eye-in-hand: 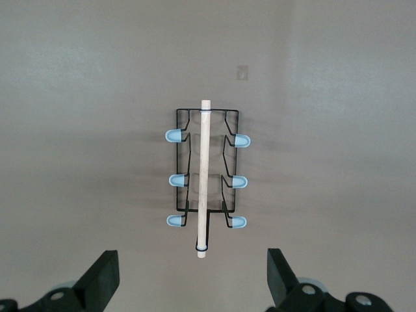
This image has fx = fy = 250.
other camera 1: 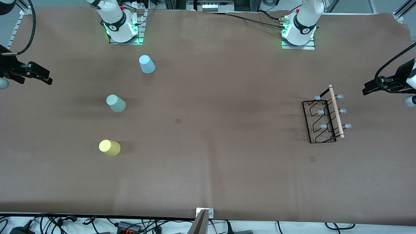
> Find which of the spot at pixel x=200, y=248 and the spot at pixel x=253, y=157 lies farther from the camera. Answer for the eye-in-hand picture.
spot at pixel x=253, y=157
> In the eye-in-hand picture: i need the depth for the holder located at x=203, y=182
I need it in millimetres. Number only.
384
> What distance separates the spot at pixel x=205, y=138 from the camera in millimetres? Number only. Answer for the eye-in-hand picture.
370
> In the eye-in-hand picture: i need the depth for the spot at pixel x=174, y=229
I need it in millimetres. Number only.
586
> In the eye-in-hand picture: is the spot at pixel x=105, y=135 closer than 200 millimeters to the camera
No
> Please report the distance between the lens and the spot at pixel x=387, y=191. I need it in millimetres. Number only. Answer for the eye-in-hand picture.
561
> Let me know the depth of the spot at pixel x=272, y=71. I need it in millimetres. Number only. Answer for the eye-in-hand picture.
516
